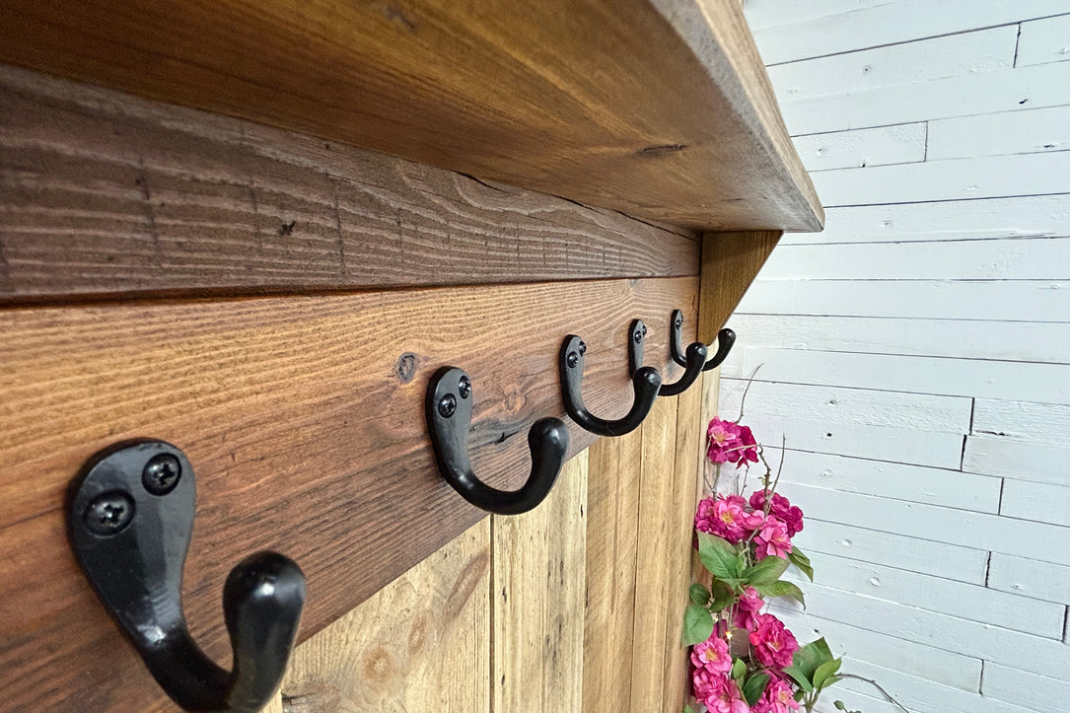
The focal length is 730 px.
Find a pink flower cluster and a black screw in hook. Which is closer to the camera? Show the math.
Pink flower cluster: pixel (751, 521), depth ≈ 66.6 cm
Black screw in hook: pixel (148, 582), depth ≈ 14.4 cm
Compare the depths: 14.4 < 66.6
Closer to the camera: black screw in hook
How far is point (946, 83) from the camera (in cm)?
58.0
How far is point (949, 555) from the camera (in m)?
0.614
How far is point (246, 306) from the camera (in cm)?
16.3
